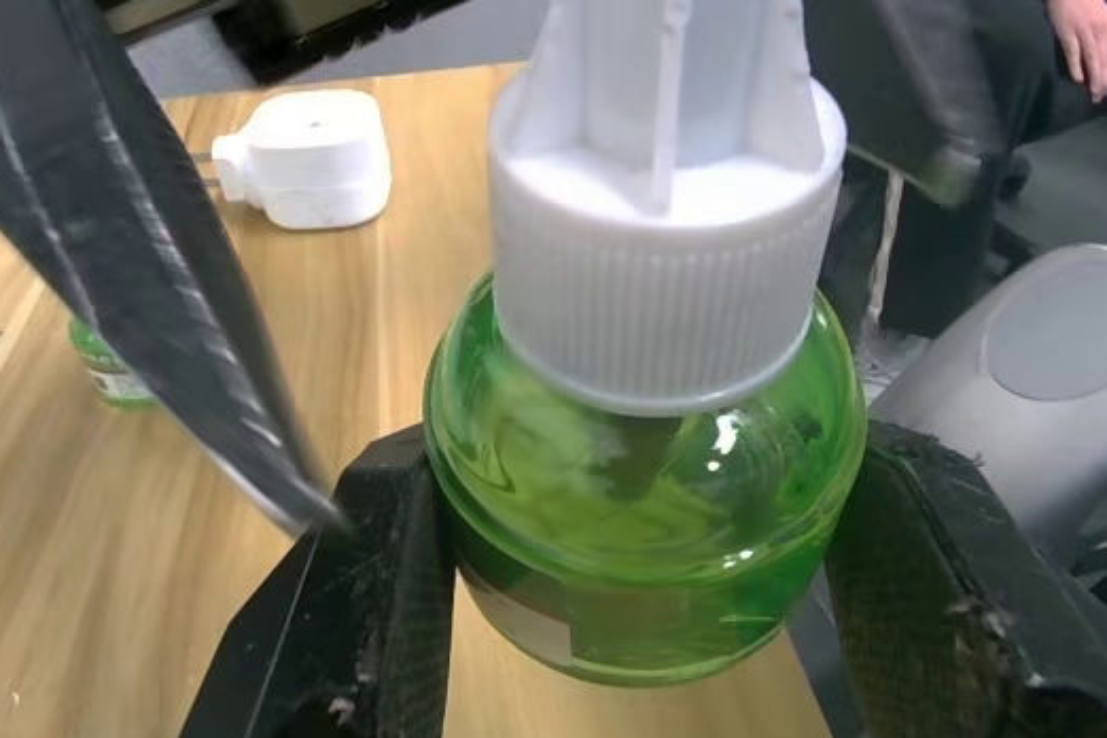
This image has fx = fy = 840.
Give your best guess for how wide the white mosquito repellent heater is. Roughly is fine.
Answer:
8 centimeters
Estimate the true distance between the bottle and the white mosquito repellent heater. Roughly is fine.
Answer:
33 centimeters
what depth is the white mosquito repellent heater at
Roughly is fine.
Answer:
36 centimeters
